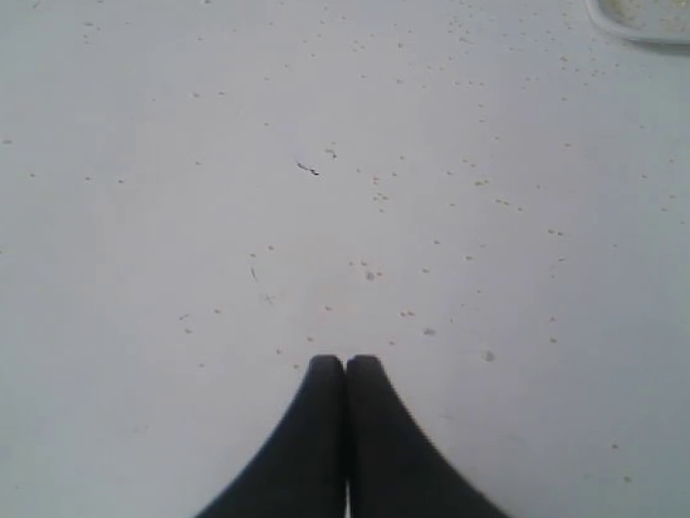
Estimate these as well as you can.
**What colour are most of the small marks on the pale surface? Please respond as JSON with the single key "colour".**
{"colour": "brown"}

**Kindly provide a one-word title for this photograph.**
Scattered

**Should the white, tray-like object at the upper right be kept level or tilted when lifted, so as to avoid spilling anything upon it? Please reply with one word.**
Level

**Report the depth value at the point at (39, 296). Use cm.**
Estimated at 27.0 cm.

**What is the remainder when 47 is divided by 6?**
The remainder when 47 is divided by 6 is 5.

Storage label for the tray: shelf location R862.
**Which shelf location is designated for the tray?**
The designated shelf location for the tray is R862.

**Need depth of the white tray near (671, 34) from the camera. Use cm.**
It's about 37.0 cm away.

